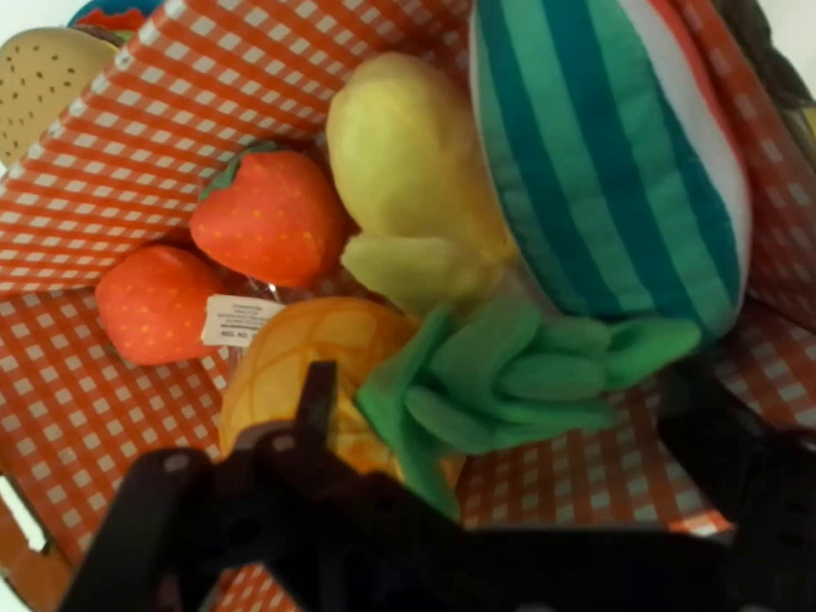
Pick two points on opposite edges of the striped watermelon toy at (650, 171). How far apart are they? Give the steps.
Actual size: about 5.5 cm
Edge pixels: (491, 171), (745, 171)
Size in the image = 745 - 491 = 254 px
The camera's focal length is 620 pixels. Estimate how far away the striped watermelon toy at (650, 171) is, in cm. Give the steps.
Depth = focal length * actual size / size in the image = 620 * 5.5 / 254 = 13.4 cm
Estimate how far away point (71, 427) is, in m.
0.25
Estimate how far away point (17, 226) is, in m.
0.21
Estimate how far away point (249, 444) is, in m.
0.12
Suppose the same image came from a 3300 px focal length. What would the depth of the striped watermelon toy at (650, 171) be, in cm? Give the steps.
Depth = focal length * actual size / size in the image = 3300 * 5.5 / 254 = 71.5 cm
